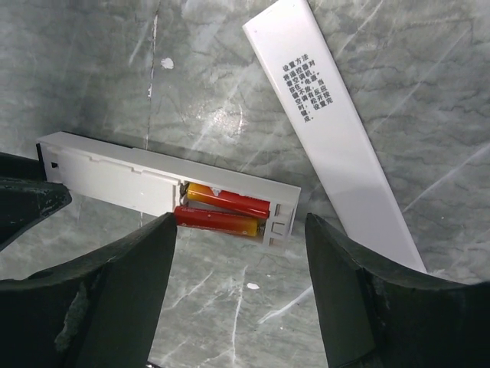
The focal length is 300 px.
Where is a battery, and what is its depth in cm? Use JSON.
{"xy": [254, 207], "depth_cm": 14.7}
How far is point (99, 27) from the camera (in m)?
0.156
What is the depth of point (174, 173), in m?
0.154
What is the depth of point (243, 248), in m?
0.187
